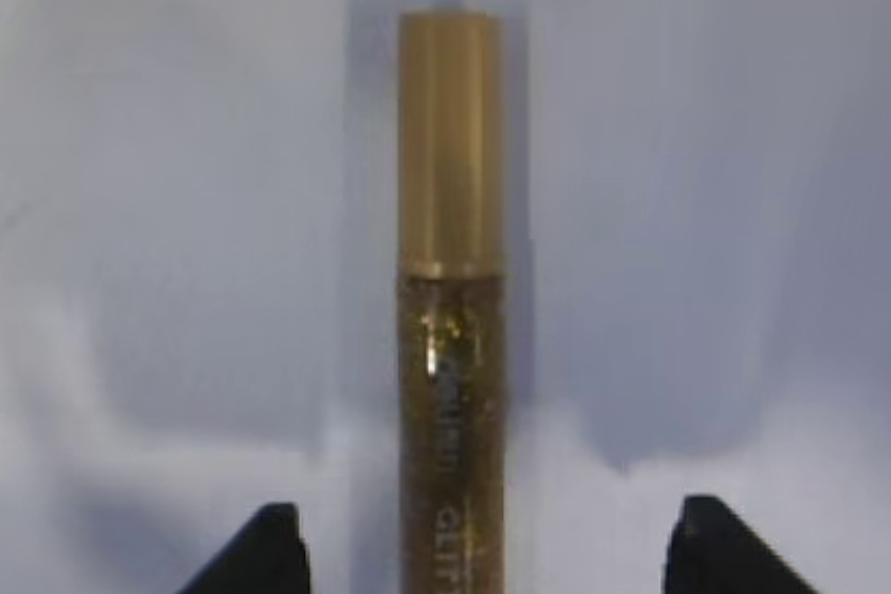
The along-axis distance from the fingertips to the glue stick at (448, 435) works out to 0.017 m.
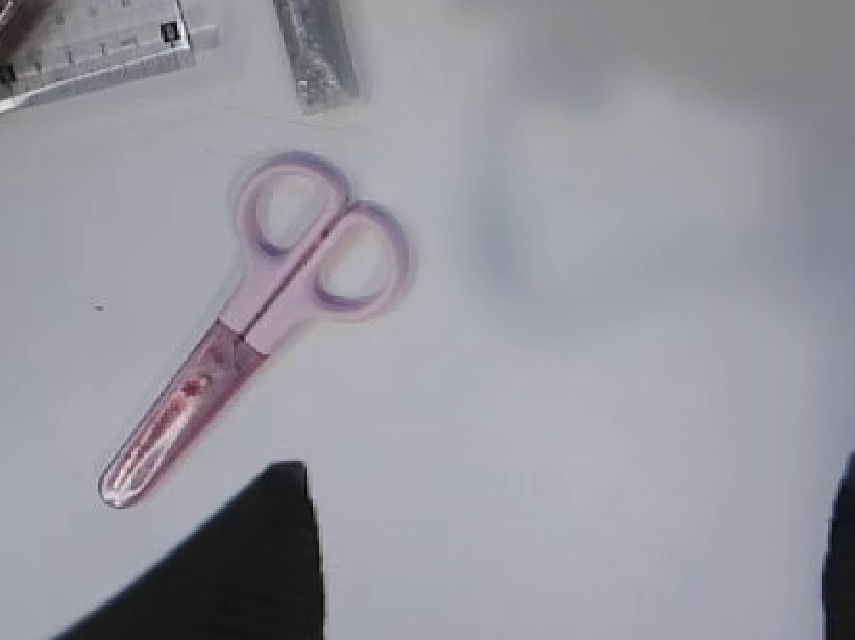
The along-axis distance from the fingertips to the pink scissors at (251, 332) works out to 0.170 m.
